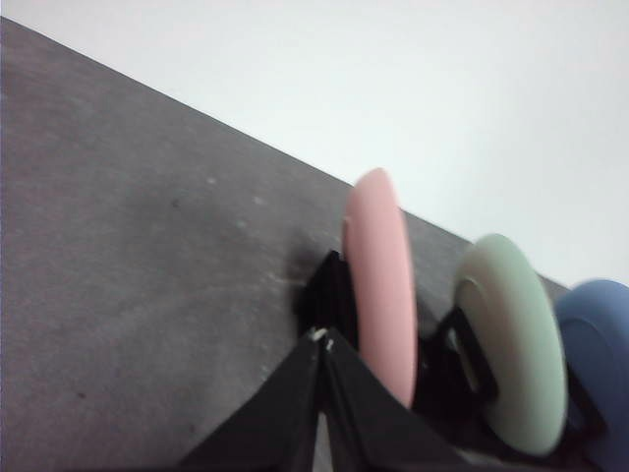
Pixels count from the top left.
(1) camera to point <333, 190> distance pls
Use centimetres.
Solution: Roughly 74.9 cm.
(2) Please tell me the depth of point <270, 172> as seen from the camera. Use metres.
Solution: Its depth is about 0.680 m.
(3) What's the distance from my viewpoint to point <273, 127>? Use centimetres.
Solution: Estimated at 74.9 cm.
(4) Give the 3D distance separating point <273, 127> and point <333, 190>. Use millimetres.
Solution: Just about 146 mm.
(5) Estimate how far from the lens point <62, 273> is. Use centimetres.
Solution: 34.6 cm, roughly.
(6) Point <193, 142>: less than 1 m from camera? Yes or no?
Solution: Yes
